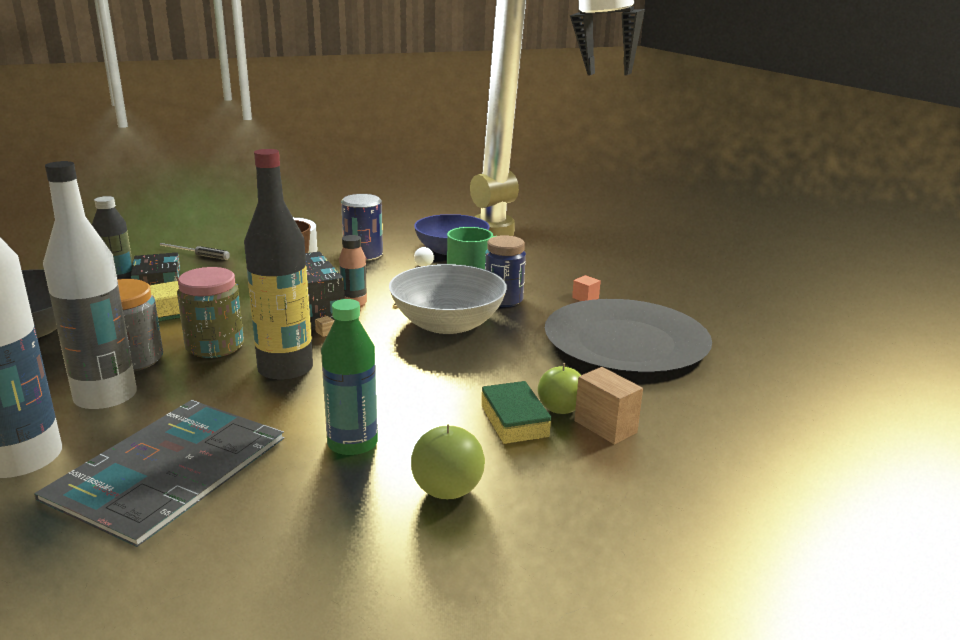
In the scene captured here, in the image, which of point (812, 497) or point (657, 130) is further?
point (657, 130)

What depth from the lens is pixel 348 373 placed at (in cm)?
88.4

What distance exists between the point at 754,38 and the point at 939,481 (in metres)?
3.698

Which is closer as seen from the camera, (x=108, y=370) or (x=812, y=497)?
(x=812, y=497)

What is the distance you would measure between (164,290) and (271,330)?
301mm

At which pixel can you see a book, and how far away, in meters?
(159, 471), 0.875 meters

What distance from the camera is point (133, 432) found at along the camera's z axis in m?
0.960

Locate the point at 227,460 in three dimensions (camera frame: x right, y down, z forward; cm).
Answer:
(-28.3, 15.7, 89.7)

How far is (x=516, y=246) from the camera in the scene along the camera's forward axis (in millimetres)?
1279

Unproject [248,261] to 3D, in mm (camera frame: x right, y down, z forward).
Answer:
(-297, -75, 1027)

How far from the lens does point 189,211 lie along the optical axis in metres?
1.739

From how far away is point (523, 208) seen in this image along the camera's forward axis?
71.66 inches

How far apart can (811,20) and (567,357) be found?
10.890ft

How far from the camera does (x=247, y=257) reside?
1.026 meters

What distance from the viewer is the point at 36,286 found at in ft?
4.118

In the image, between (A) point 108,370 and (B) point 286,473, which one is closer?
(B) point 286,473

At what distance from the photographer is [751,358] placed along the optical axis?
117.5 cm

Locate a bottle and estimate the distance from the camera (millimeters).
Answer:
(113, 235), 1337 millimeters

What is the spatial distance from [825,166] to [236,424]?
1890 millimetres
